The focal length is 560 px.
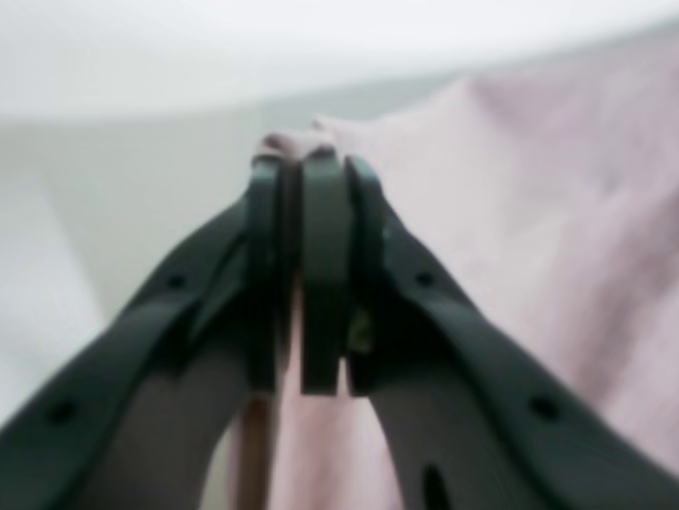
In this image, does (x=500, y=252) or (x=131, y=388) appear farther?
(x=500, y=252)

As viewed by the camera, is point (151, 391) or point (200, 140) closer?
point (151, 391)

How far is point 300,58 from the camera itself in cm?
19.5

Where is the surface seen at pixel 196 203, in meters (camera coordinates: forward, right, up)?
(0.193, -0.050, 0.018)

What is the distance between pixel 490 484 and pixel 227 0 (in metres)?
0.18

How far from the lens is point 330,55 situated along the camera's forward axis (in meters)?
0.20

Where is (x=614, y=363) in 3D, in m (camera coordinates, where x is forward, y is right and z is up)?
(0.182, 0.086, -0.034)

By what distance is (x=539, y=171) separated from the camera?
0.18 metres

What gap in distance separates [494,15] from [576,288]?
3.87 inches

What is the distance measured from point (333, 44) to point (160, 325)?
0.488ft

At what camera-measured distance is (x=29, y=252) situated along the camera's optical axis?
192 mm

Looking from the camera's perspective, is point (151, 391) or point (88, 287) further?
point (88, 287)

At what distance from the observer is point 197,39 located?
194 mm

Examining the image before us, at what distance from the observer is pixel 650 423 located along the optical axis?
0.602 feet

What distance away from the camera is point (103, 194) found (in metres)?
0.19

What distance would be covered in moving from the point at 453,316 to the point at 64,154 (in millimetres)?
166

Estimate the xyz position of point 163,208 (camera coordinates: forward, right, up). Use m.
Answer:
(0.193, -0.062, 0.017)

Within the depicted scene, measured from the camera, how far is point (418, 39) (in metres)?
0.20

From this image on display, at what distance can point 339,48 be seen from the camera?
0.20 m

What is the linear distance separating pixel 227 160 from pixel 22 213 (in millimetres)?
76

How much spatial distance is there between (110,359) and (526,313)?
0.14 metres
